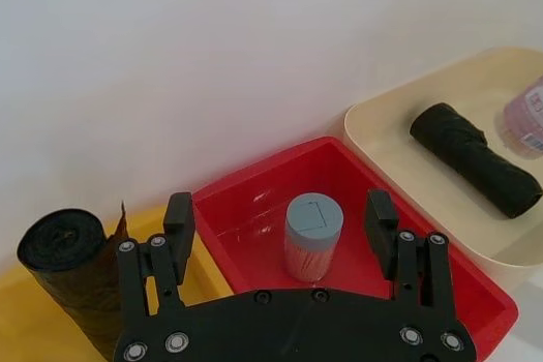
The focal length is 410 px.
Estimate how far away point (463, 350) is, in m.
0.098
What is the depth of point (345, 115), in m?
0.463
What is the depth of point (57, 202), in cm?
33.9
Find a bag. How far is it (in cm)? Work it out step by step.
Location: (475, 157)
Endpoints: (421, 112), (532, 206)
Apparent size = sqrt((532 - 421)**2 + (206 - 112)**2) = 145 px
Real size ~ 17.3 cm
Depth = focal length * real size / apparent size = 410 * 17.3 / 145 = 48.9 cm
